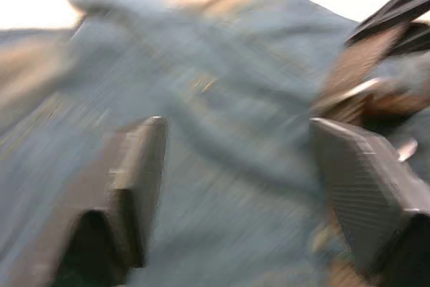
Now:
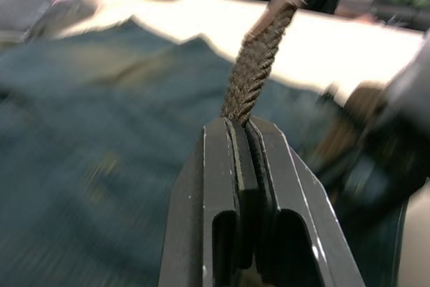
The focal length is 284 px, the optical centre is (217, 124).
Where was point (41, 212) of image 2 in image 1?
[152, 113]
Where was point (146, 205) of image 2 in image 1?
[246, 119]
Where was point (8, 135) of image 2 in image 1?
[115, 47]
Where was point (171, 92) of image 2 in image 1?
[257, 25]
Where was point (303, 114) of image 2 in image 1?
hidden
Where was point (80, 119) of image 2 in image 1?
[174, 41]
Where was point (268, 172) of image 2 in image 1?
on the gripper
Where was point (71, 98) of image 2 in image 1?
[164, 21]
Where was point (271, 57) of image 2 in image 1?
moved
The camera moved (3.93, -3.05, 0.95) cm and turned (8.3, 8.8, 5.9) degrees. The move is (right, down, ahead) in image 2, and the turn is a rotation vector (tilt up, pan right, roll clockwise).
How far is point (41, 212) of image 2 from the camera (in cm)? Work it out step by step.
Same point in image 1: (152, 113)
Lens distortion: small
With the camera's turn undone = (152, 113) rotated by (-8.3, -8.8, -5.9) degrees = (105, 164)
Parallax in x = 105 − 41 = 64 px
Pixels from centre = 105 − 217 = -112 px
Depth = (focal length × move right − pixels from centre × move ahead) ÷ parallax = (284 × 3.93 − (-112) × 0.95) ÷ 64 = (1116.12 − (-106.4)) ÷ 64 = 1222.52 ÷ 64 = 19.1 cm
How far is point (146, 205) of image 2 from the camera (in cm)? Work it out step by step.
Same point in image 1: (246, 119)
Lens distortion: small
With the camera's turn undone = (246, 119) rotated by (-8.3, -8.8, -5.9) degrees = (204, 160)
Parallax in x = 204 − 146 = 58 px
Pixels from centre = 204 − 217 = -13 px
Depth = (focal length × move right − pixels from centre × move ahead) ÷ parallax = (284 × 3.93 − (-13) × 0.95) ÷ 58 = (1116.12 − (-12.35)) ÷ 58 = 1128.47 ÷ 58 = 19.5 cm
